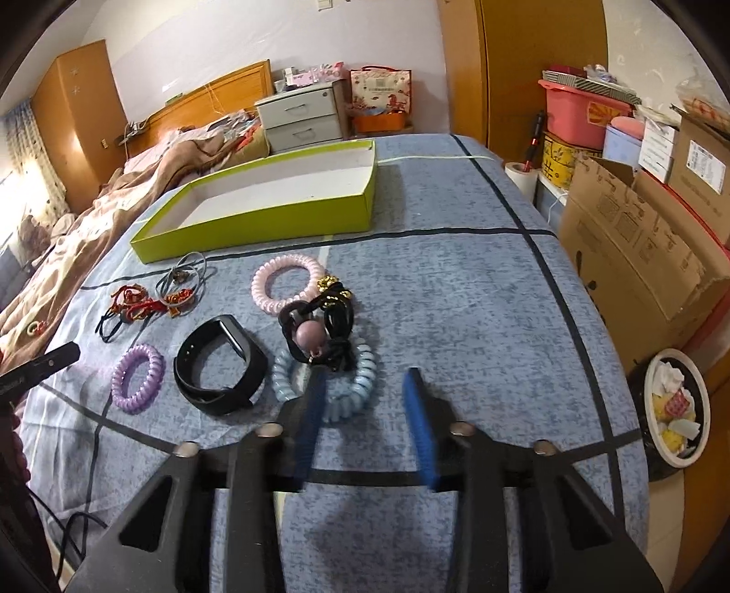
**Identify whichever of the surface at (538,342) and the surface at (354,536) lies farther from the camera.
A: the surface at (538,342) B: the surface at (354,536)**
A

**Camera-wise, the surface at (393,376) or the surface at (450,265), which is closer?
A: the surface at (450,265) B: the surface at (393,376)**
B

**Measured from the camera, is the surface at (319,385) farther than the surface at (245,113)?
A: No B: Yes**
A

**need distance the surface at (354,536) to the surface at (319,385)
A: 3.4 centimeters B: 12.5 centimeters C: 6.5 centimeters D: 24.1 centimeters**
C

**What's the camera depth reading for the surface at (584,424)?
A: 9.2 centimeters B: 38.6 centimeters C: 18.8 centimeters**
A

